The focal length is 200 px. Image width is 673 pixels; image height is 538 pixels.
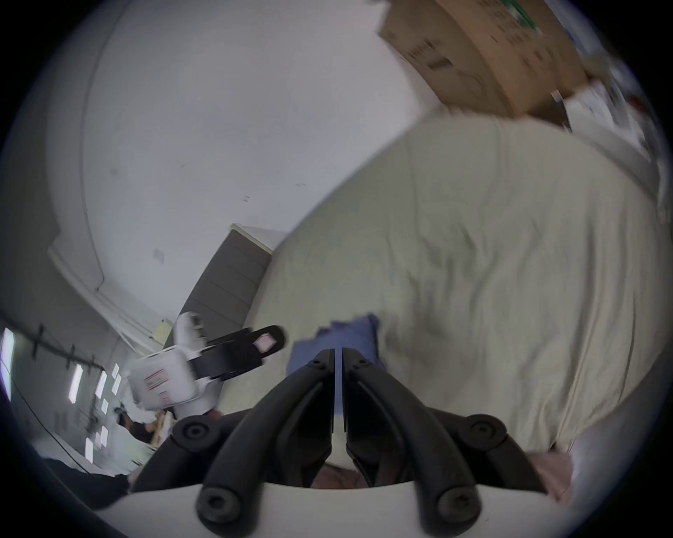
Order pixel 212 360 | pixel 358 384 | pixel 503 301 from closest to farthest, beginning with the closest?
pixel 358 384, pixel 212 360, pixel 503 301

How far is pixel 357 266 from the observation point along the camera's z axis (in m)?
0.505

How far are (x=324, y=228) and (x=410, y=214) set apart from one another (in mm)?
468

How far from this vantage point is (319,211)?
1085 millimetres

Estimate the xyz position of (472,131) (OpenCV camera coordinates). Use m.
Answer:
(0.413, -0.419, 0.414)

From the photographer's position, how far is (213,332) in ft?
2.920

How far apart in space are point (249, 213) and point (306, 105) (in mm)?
802

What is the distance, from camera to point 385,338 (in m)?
0.325

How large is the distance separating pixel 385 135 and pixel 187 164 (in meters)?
1.280

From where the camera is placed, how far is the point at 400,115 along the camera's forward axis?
784mm

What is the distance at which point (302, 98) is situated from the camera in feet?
2.465

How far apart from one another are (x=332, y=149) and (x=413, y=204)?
721 mm

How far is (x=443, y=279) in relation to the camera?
29.9 centimetres

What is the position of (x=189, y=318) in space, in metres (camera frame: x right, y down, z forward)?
(-0.191, 0.064, 0.209)

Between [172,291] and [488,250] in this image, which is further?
[172,291]

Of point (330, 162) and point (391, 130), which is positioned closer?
point (391, 130)

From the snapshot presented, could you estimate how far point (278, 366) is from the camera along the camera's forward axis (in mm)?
522

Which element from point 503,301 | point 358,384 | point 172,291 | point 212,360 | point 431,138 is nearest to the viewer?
point 358,384

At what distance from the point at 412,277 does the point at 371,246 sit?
0.180m

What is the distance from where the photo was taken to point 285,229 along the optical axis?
136.1 centimetres

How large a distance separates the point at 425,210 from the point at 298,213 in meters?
0.984

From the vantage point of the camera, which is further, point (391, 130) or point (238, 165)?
point (238, 165)

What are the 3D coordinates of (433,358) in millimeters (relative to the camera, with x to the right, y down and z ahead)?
(138, 126, 242)
